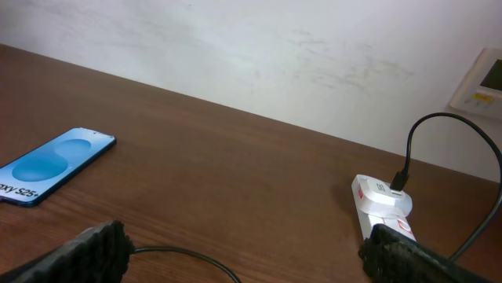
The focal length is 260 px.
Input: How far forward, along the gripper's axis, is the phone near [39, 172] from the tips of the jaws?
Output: 19.1cm.
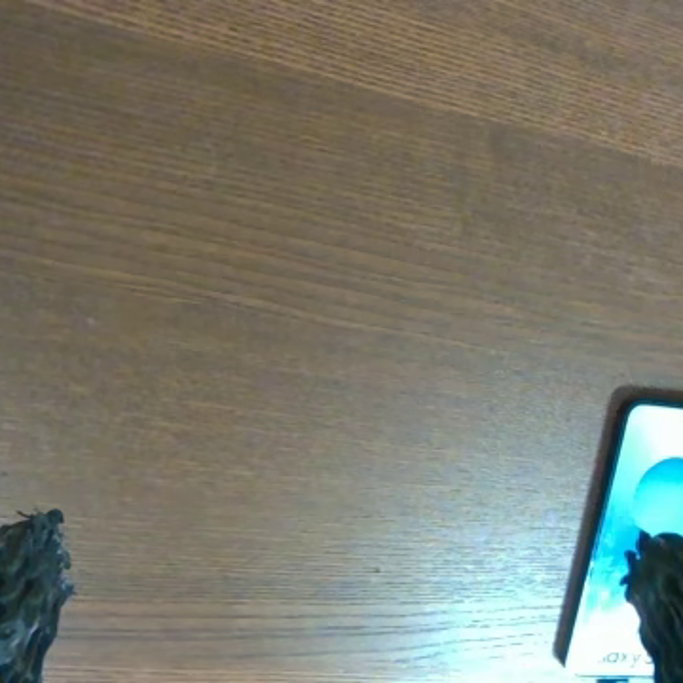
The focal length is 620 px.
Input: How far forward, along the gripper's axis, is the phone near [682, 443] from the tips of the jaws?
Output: 19.5cm.
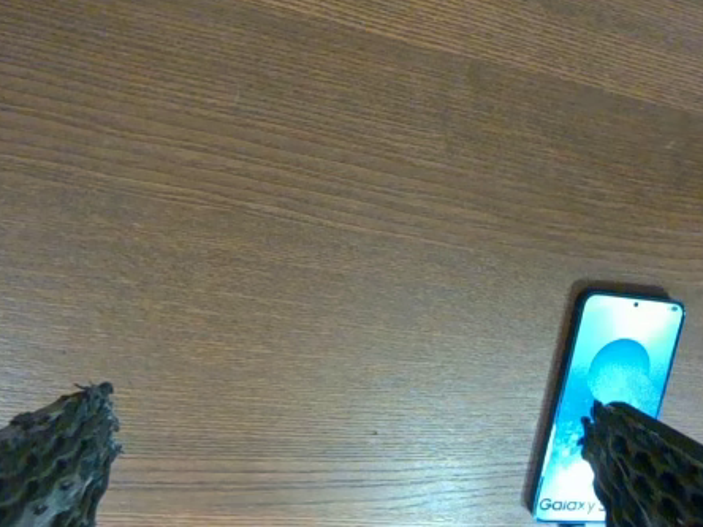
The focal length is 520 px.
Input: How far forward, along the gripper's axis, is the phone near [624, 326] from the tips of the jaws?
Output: 19.4cm.
